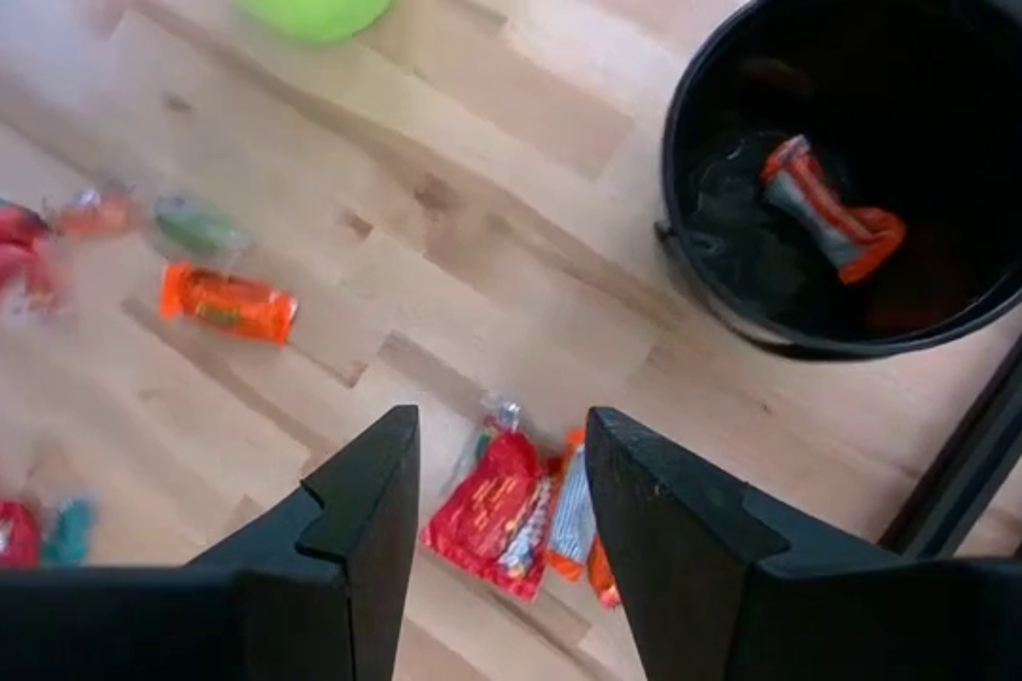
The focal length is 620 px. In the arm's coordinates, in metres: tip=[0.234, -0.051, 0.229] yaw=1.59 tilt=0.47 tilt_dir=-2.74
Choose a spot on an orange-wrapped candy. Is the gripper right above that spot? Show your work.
Orange-wrapped candy: pixel (833, 209)
Going straight down, the gripper lands at: (558, 399)
Error right in the picture ≈ 0.138 m
Error up in the picture ≈ 0.097 m
Picture right, in the arm's axes = (cos(yaw), sin(yaw)) = (cos(1.59), sin(1.59)) = (-0.019, 1.000)
Picture up, in the arm's axes = (-sin(yaw), cos(yaw)) = (-1.000, -0.019)
Move = error right × picture right + error up × picture up = 0.138 × (-0.019, 1.000) + 0.097 × (-1.000, -0.019) = (-0.100, 0.136) m
New position = tip + move = (0.234, -0.051) + (-0.100, 0.136) = (0.134, 0.085) m
Length of the move = √((-0.100)² + 0.136²) = 0.169 m
Lined up (within 0.02 m)? 0.169 ≥ 0.02, so no
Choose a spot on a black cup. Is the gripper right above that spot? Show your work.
Black cup: pixel (852, 171)
Going straight down, the gripper lands at: (558, 399)
Error right in the picture ≈ 0.156 m
Error up in the picture ≈ 0.122 m
Picture right, in the arm's axes = (cos(yaw), sin(yaw)) = (cos(1.59), sin(1.59)) = (-0.019, 1.000)
Picture up, in the arm's axes = (-sin(yaw), cos(yaw)) = (-1.000, -0.019)
Move = error right × picture right + error up × picture up = 0.156 × (-0.019, 1.000) + 0.122 × (-1.000, -0.019) = (-0.125, 0.154) m
New position = tip + move = (0.234, -0.051) + (-0.125, 0.154) = (0.109, 0.103) m
Length of the move = √((-0.125)² + 0.154²) = 0.198 m
Lined up (within 0.02 m)? 0.198 ≥ 0.02, so no
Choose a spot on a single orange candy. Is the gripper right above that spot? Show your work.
Single orange candy: pixel (228, 301)
Going straight down, the gripper lands at: (558, 399)
Error right in the picture ≈ -0.187 m
Error up in the picture ≈ 0.056 m
Picture right, in the arm's axes = (cos(yaw), sin(yaw)) = (cos(1.59), sin(1.59)) = (-0.019, 1.000)
Picture up, in the arm's axes = (-sin(yaw), cos(yaw)) = (-1.000, -0.019)
Move = error right × picture right + error up × picture up = -0.187 × (-0.019, 1.000) + 0.056 × (-1.000, -0.019) = (-0.052, -0.188) m
New position = tip + move = (0.234, -0.051) + (-0.052, -0.188) = (0.182, -0.239) m
Length of the move = √((-0.052)² + (-0.188)²) = 0.195 m
Lined up (within 0.02 m)? 0.195 ≥ 0.02, so no
